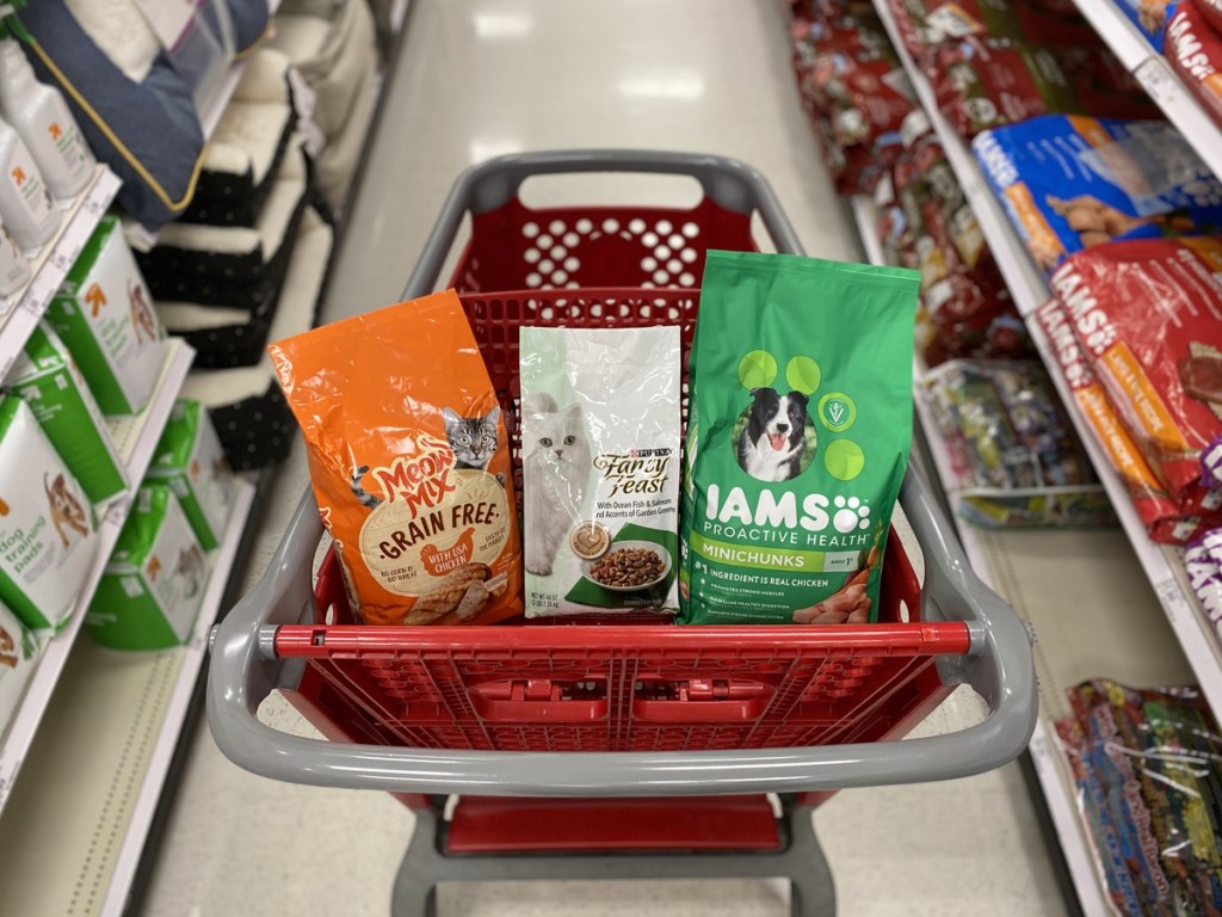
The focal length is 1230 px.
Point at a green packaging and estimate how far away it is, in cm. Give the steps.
Location: (794, 439)
Edge pixels: (771, 622), (815, 259)
Size in the image = √((815 - 771)² + (622 - 259)²) = 366 px
True size ≈ 33.3 cm
Depth = focal length · true size / size in the image = 1230 · 33.3 / 366 = 111.9 cm
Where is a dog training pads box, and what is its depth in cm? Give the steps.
Location: (110, 321)
Edge pixels: (103, 219), (128, 412)
Size in the image = √((128 - 103)² + (412 - 219)²) = 195 px
True size ≈ 26.2 cm
Depth = focal length · true size / size in the image = 1230 · 26.2 / 195 = 165.3 cm
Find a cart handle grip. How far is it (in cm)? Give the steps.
Location: (623, 771)
Edge pixels: (208, 711), (1032, 699)
Size in the image = √((1032 - 208)² + (711 - 699)²) = 824 px
True size ≈ 61.9 cm
Depth = focal length · true size / size in the image = 1230 · 61.9 / 824 = 92.4 cm
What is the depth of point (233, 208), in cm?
198.7
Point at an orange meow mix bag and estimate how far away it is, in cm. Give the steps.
Location: (409, 462)
Edge pixels: (363, 315), (458, 621)
Size in the image = √((458 - 363)² + (621 - 315)²) = 320 px
True size ≈ 29.5 cm
Depth = focal length · true size / size in the image = 1230 · 29.5 / 320 = 113.4 cm
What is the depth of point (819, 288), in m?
1.11
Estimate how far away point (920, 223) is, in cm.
236.1
